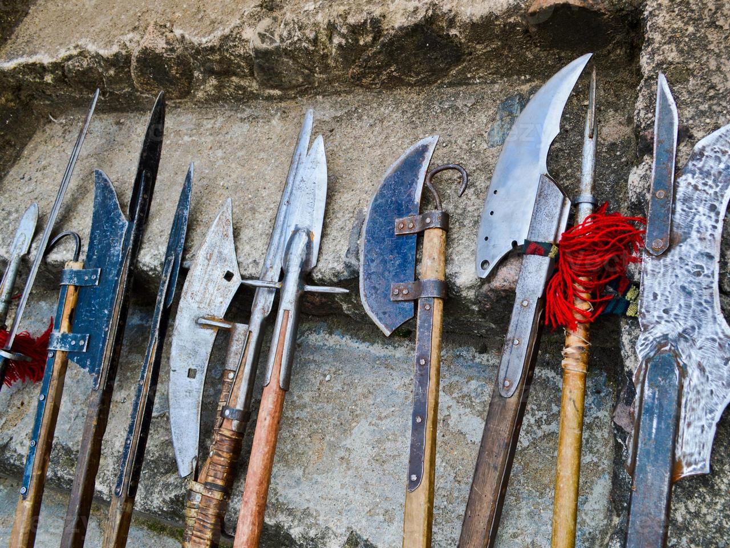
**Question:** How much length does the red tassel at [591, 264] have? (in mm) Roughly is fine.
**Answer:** 185 millimetres

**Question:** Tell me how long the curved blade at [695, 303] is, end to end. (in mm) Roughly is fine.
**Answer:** 434 millimetres

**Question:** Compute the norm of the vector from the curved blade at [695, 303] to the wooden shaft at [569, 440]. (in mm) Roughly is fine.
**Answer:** 246 millimetres

